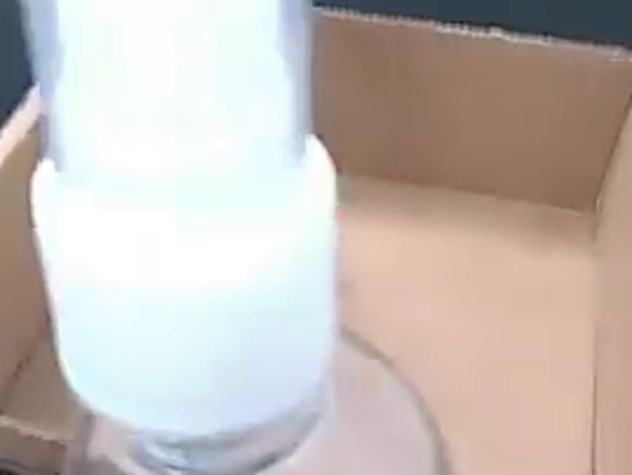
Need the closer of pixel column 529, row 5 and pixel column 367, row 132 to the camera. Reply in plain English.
Of pixel column 529, row 5 and pixel column 367, row 132, the one in front from the camera's view is pixel column 367, row 132.
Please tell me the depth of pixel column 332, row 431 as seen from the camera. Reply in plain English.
In this image, the depth of pixel column 332, row 431 is roughly 101 mm.
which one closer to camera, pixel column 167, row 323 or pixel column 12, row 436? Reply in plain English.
For pixel column 167, row 323 versus pixel column 12, row 436, closer to the camera is pixel column 167, row 323.
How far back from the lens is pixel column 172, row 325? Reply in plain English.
Pixel column 172, row 325 is at a depth of 80 mm.
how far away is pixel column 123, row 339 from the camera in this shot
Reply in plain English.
From where the picture was taken, pixel column 123, row 339 is about 82 mm away.
